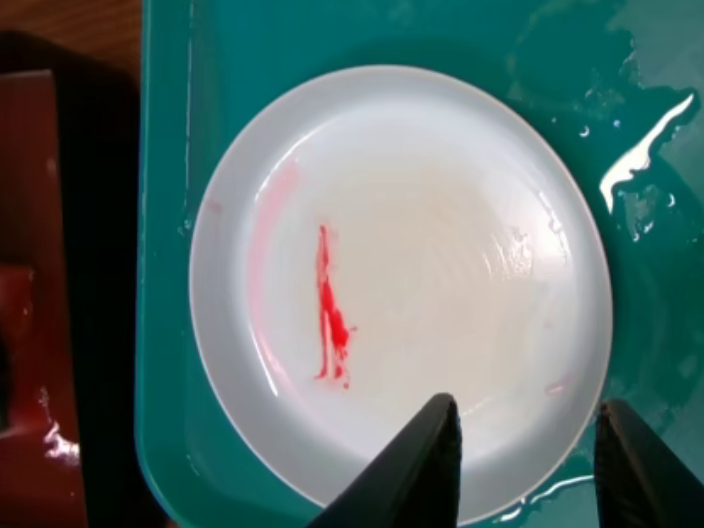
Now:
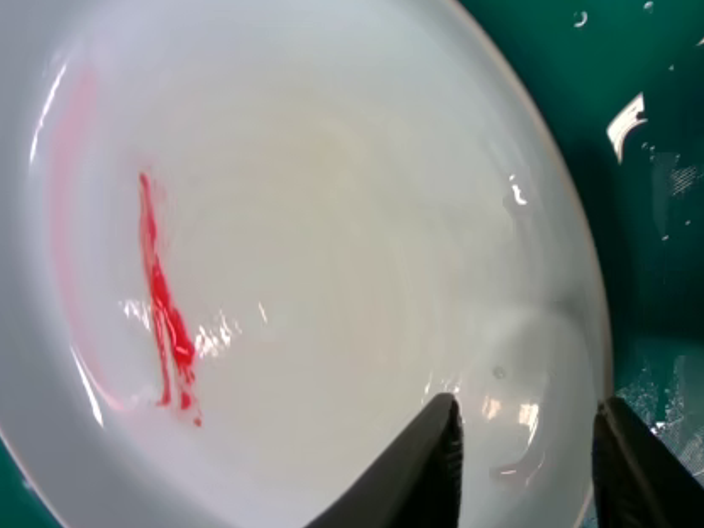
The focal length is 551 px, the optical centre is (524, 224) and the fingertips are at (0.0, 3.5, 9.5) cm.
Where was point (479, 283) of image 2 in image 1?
[535, 274]
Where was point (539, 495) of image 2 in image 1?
[572, 400]
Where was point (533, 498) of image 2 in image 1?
[569, 402]
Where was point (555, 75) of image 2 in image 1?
[573, 157]
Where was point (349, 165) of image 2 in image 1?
[458, 211]
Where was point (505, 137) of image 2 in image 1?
[548, 190]
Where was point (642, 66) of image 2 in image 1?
[616, 151]
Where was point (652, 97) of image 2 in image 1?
[622, 166]
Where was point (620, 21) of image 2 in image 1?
[603, 131]
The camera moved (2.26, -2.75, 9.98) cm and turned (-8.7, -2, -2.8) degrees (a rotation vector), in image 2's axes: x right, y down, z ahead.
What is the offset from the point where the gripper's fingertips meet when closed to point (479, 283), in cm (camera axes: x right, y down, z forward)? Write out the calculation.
In image 1: (535, 274)
Lens distortion: small
With the camera's turn undone = (535, 274) rotated by (8.7, 2, 2.8) degrees = (554, 191)
Parallax in y = 191 - 283 = -92 px
Pixels from centre = 191 - 224 = -33 px
Depth = (focal length × move down - pixels from centre × move ahead) / parallax = (551 × (-2.75) - (-33) × 9.98) / (-92) = (-1515.25 - (-329.34)) / (-92) = -1185.91 / (-92) = 12.9 cm
Right of the camera = (x - centre x) × depth / focal length = (479 - 524) × 12.9 / 551 = -1.1 cm
Down from the camera = (y - centre y) × depth / focal length = (283 - 224) × 12.9 / 551 = 1.4 cm
Offset = (right, down, depth) - fingertips = (-1.1, 1.4, 12.9) - (0.0, 3.5, 9.5) = (-1.1, -2.1, 3.4) cm
Between the fingers? no
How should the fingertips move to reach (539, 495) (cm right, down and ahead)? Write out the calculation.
In image 1: (572, 400)
Lens distortion: small
With the camera's turn undone = (572, 400) rotated by (8.7, 2, 2.8) degrees = (583, 314)
Parallax in y = 314 - 495 = -181 px
Pixels from centre = 314 - 224 = 90 px
Depth = (focal length × move down - pixels from centre × move ahead) / parallax = (551 × (-2.75) - 90 × 9.98) / (-181) = (-1515.25 - 898.2) / (-181) = -2413.45 / (-181) = 13.3 cm
Right of the camera = (x - centre x) × depth / focal length = (539 - 524) × 13.3 / 551 = 0.4 cm
Down from the camera = (y - centre y) × depth / focal length = (495 - 224) × 13.3 / 551 = 6.5 cm
Offset = (right, down, depth) - fingertips = (0.4, 6.5, 13.3) - (0.0, 3.5, 9.5) = (0.4, 3.0, 3.8) cm
Between the fingers? no
